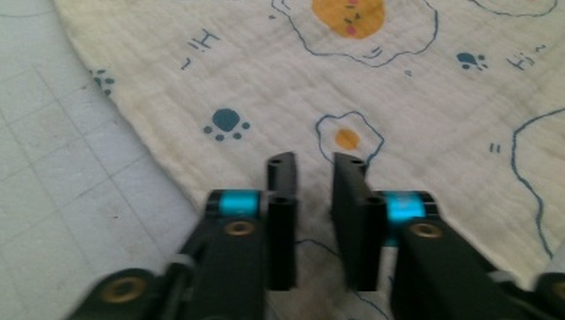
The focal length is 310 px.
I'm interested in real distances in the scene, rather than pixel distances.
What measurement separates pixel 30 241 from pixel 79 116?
0.164ft

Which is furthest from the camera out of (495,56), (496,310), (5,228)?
(495,56)

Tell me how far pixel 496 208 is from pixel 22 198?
0.17m

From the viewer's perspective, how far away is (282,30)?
15.6 centimetres

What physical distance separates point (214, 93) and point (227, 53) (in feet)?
0.08

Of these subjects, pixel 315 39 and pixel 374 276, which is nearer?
pixel 374 276

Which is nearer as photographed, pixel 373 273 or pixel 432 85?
pixel 373 273

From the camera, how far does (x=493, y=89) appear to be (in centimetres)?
14.7

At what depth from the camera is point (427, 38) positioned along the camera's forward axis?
0.16 m

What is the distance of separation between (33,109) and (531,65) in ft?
0.75

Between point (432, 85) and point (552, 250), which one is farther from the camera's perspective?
point (432, 85)

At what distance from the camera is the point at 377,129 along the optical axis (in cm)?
13.1

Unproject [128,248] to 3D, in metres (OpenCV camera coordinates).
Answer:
(-0.050, 0.029, 0.101)

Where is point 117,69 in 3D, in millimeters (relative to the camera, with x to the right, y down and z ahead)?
(-73, -40, 138)

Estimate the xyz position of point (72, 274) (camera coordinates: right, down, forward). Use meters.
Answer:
(-0.065, 0.036, 0.096)

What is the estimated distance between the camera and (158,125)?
0.12 metres

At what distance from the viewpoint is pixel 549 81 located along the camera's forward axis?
0.500 ft

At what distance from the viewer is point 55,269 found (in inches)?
3.79

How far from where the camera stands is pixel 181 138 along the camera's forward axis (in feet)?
0.40

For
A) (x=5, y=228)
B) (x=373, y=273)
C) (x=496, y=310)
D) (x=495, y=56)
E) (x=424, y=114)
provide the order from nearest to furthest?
(x=496, y=310)
(x=373, y=273)
(x=5, y=228)
(x=424, y=114)
(x=495, y=56)

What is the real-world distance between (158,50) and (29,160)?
0.07 meters

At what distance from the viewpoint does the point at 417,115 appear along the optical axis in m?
0.14

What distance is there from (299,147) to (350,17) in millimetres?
86
